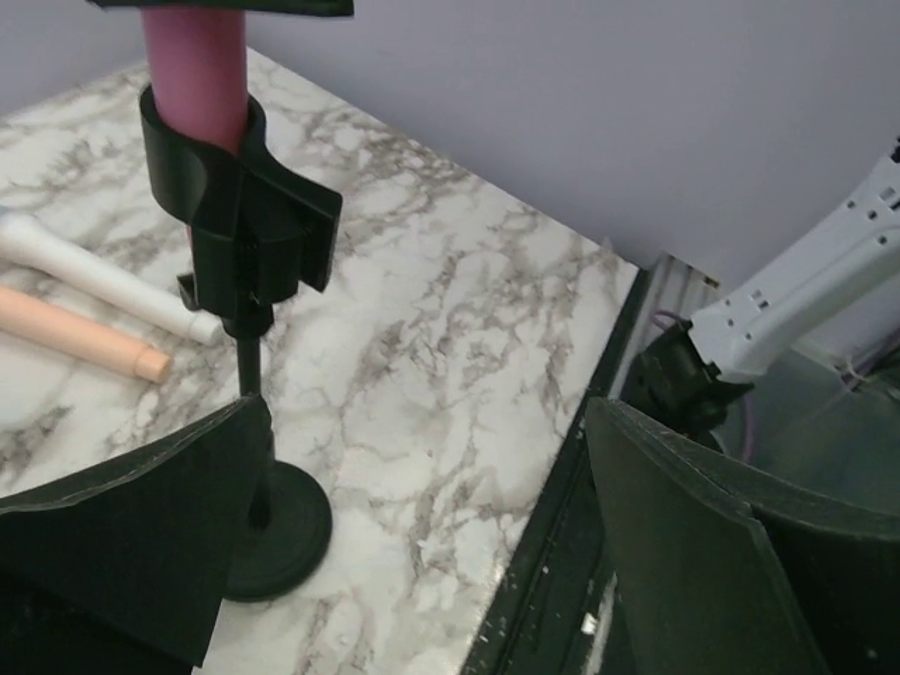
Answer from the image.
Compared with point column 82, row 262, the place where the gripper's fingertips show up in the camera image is lower.
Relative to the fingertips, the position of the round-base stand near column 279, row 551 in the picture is lower.
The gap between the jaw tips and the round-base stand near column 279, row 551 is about 32.4 cm.
